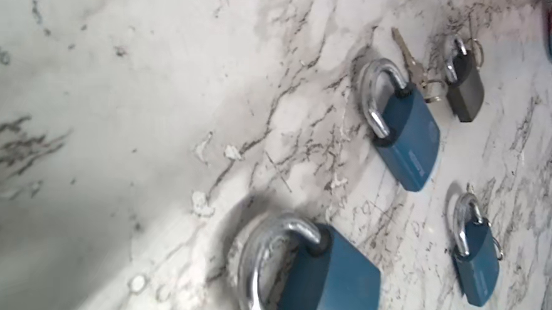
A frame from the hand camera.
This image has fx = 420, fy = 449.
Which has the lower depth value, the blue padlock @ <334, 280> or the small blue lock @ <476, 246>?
the blue padlock
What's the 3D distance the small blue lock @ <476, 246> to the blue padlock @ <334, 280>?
14.8cm
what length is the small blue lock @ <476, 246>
6.2cm
